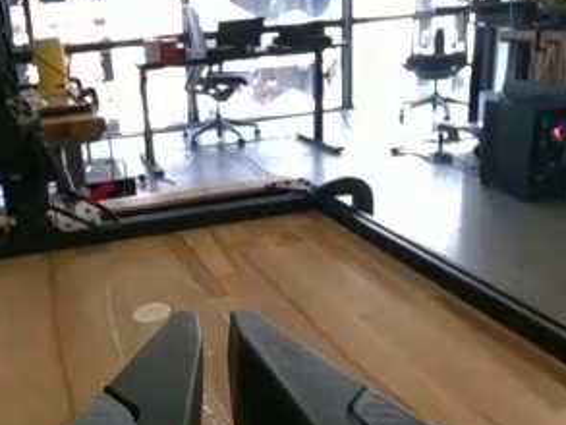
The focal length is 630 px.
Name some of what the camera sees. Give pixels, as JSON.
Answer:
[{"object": "slit", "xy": [207, 377]}]

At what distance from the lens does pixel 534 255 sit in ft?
8.900

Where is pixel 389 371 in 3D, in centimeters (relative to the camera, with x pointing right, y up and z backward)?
(7.5, -11.6, -47.4)

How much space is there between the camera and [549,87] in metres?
3.377

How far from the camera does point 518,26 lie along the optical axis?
3.768m

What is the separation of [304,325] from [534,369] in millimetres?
170

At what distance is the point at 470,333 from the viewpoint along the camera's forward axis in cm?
53.0

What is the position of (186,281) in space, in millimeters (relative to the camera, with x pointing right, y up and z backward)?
(-99, -70, -630)

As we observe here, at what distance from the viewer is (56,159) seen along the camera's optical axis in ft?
2.342

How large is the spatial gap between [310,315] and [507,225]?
2671 mm

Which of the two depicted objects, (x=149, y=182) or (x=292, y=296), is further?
(x=149, y=182)

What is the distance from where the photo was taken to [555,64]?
356.1 centimetres

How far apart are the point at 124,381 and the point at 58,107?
177.5 cm

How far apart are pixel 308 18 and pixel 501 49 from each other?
1305 millimetres

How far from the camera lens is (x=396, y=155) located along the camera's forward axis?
4.266 meters

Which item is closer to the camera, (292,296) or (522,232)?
(292,296)

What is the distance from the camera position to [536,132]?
3.256m

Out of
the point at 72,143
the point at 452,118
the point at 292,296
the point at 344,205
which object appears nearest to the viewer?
the point at 292,296
